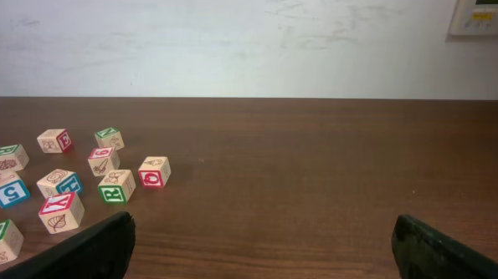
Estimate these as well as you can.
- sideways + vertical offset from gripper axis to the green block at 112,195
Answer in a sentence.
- Aligning the claw with the green block at 112,195 in the tool frame takes 0.188 m left and 0.145 m down.
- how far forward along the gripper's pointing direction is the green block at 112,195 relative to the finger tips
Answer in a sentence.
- The forward distance from the fingertips along the gripper's pointing direction to the green block at 112,195 is 0.199 m.
